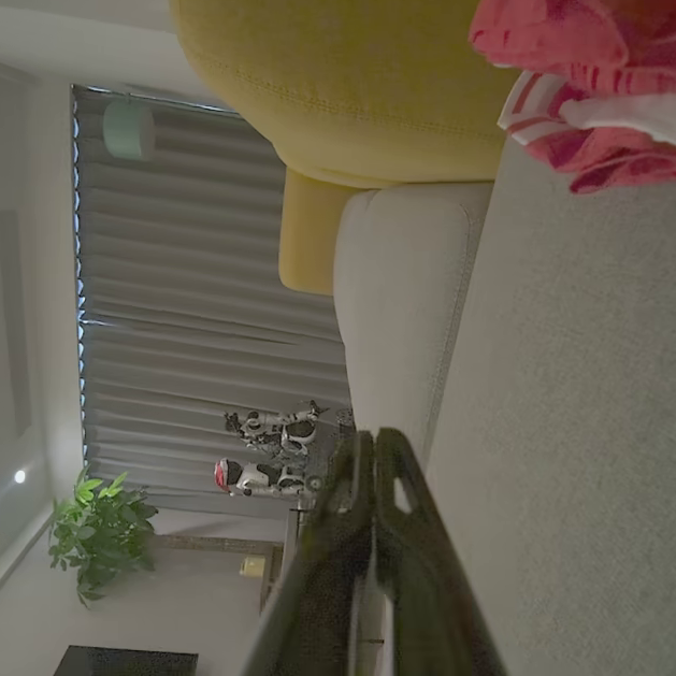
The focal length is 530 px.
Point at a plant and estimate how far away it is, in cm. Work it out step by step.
Position in the image: (103, 530)
Endpoints: (99, 597), (105, 486)
Span in the image = √((105 - 99)² + (597 - 486)²) = 111 px
Real span ≈ 73.9 cm
Depth = focal length × real span / span in the image = 530 × 73.9 / 111 = 352.9 cm
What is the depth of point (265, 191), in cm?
357.2
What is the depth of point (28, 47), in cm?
218.5
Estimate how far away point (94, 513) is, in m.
3.566
